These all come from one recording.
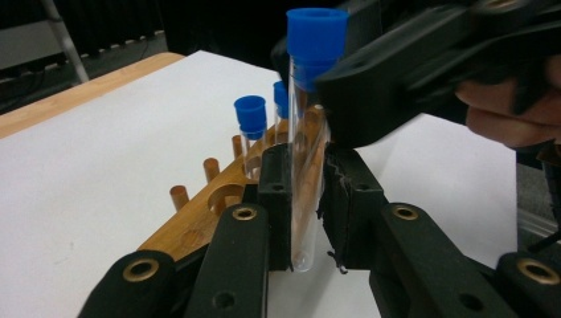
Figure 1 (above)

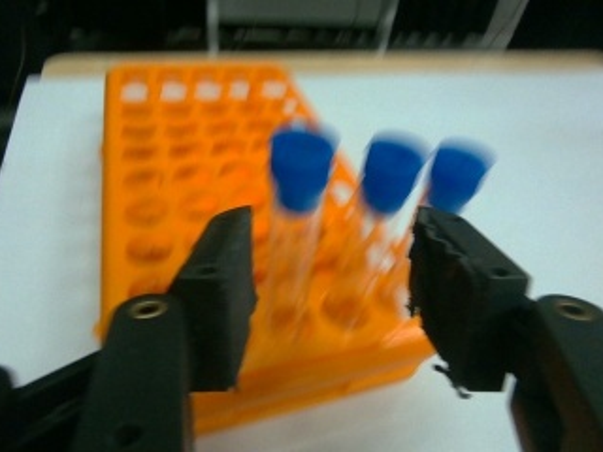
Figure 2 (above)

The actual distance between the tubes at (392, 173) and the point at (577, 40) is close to 1538 mm.
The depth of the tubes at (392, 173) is 108 mm.
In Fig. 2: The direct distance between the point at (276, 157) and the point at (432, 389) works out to 148 mm.
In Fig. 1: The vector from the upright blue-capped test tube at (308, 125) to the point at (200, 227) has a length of 86 mm.
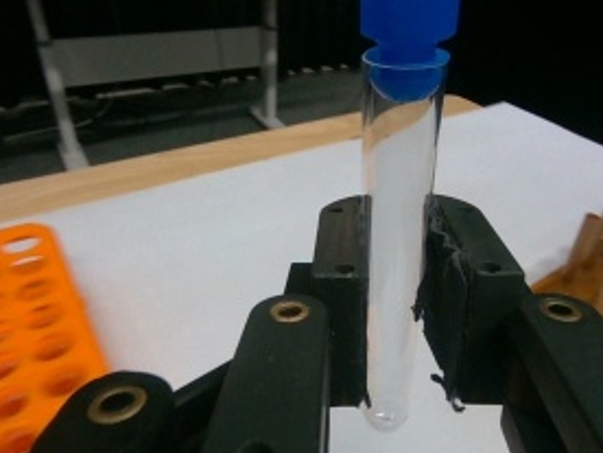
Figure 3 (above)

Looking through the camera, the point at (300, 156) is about 504 mm away.
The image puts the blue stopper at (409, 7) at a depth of 59 mm.
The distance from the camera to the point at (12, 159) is 1720 mm.
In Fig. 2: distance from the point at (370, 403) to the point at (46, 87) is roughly 350 mm
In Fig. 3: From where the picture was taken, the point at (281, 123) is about 1999 mm away.
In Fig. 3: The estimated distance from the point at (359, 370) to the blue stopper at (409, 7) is 58 mm.
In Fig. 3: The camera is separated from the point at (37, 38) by 1469 mm.
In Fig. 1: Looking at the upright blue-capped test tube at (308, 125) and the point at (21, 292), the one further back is the point at (21, 292).
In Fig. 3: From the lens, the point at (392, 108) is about 68 mm away.
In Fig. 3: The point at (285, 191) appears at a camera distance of 446 mm.
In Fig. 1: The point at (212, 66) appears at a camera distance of 476 mm.
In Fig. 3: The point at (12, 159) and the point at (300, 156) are 1569 mm apart.
